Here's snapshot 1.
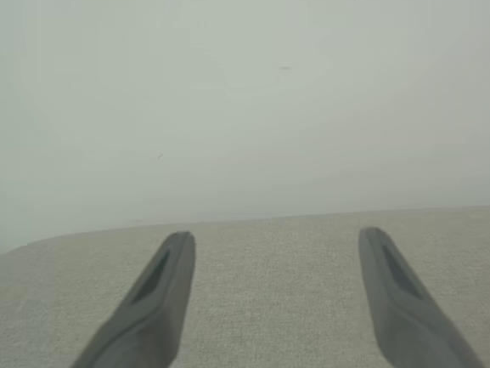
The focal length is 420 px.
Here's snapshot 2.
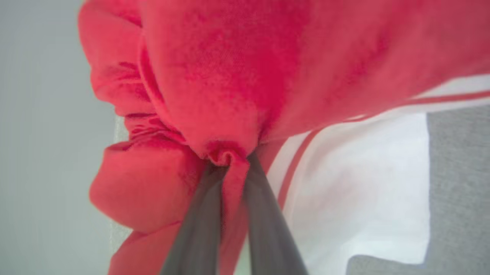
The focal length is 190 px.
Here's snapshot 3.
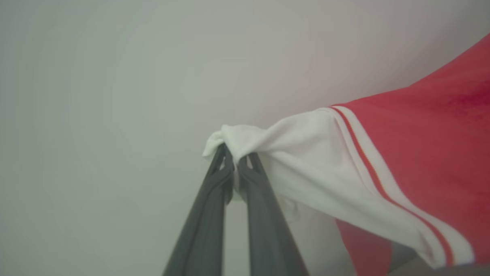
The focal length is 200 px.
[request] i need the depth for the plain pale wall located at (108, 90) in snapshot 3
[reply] 25.4 cm
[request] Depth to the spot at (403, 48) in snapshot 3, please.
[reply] 30.5 cm
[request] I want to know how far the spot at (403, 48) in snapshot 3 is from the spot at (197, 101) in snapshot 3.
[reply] 33.9 cm
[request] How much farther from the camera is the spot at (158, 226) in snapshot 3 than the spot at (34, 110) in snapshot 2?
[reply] 13.7 cm
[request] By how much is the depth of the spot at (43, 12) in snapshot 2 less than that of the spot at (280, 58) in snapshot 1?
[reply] 41.3 cm
